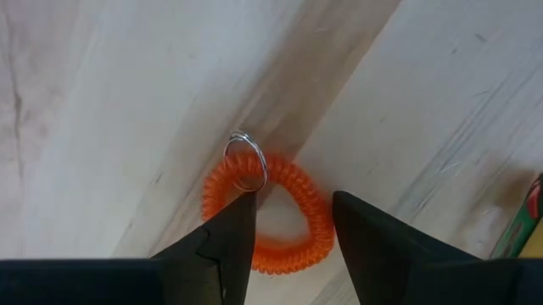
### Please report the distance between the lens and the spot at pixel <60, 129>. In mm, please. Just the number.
104

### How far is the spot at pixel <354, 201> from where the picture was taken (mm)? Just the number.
95

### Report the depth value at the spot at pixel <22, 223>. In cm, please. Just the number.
11.7

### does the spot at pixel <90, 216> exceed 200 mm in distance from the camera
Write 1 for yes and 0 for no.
0

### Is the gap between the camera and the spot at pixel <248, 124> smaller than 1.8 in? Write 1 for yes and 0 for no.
0

